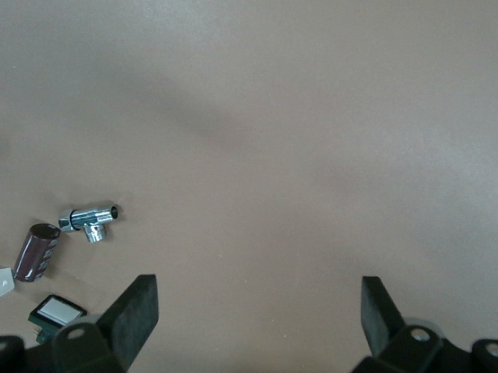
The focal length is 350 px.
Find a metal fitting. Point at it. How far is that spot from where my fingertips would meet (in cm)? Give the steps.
Where the fingertips would meet: pixel (259, 295), depth ≈ 16.4 cm
Metal fitting: pixel (91, 219), depth ≈ 37.4 cm
Forward = object depth − fingertip depth = 37.4 − 16.4 = 21.0 cm
Right of the fingertips ≈ -19.4 cm
Down from the fingertips ≈ -0.3 cm
Straight-line distance = √(forward² + right² + down²) = √(21.0² + (-19.4)² + (-0.3)²) = 28.6 cm
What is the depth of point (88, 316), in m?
0.413
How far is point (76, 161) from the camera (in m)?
0.382
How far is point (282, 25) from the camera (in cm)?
34.7
